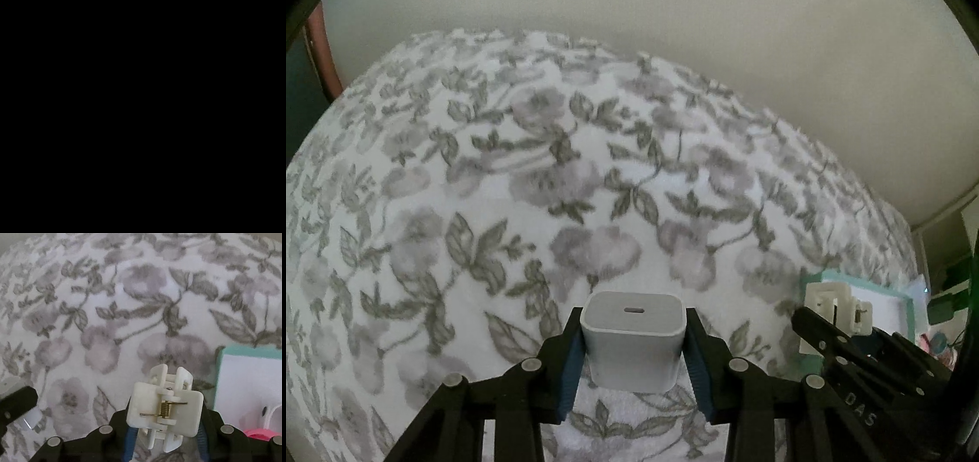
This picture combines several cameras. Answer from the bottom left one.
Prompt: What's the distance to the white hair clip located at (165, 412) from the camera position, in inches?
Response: about 3.2 inches

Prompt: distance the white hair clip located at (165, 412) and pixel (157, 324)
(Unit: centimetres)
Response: about 13.1 centimetres

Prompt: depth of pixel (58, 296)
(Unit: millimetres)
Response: about 260 millimetres

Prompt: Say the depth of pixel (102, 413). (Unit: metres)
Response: about 0.173 metres

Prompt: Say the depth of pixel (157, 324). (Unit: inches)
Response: about 7.8 inches

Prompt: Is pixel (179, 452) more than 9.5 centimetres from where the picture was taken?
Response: yes

